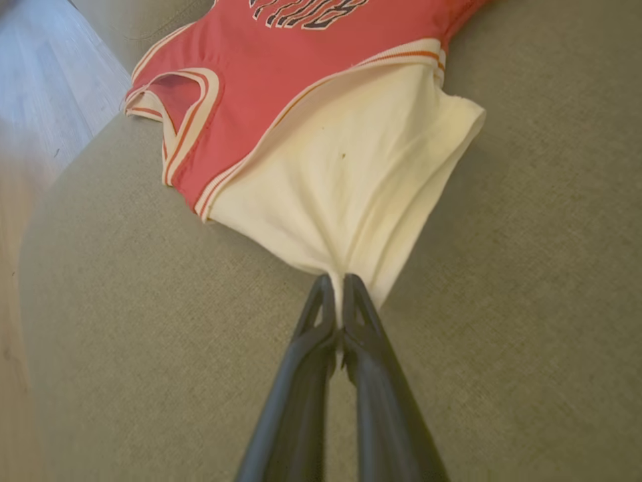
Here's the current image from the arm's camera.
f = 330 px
pixel (279,104) further from lens than pixel (107,57)
[A] No
[B] Yes
A
Tell me how far into the scene pixel (166,345) sits, measured from the camera.
[A] 5.5 cm
[B] 38.3 cm
[C] 20.0 cm
[D] 10.5 cm
C
the camera and pixel (600,438) more than 6.2 cm apart?
[A] Yes
[B] No
A
How far does pixel (602,373) sit from pixel (600,438)?
[A] 0.4 cm
[B] 1.3 cm
[C] 2.6 cm
[D] 0.7 cm
C
What's the depth of pixel (406,128) in this frame?
[A] 23.5 cm
[B] 13.8 cm
[C] 39.9 cm
B
How long would a straight line from pixel (406,128) to pixel (279,104) be?
[A] 9.6 cm
[B] 17.4 cm
A
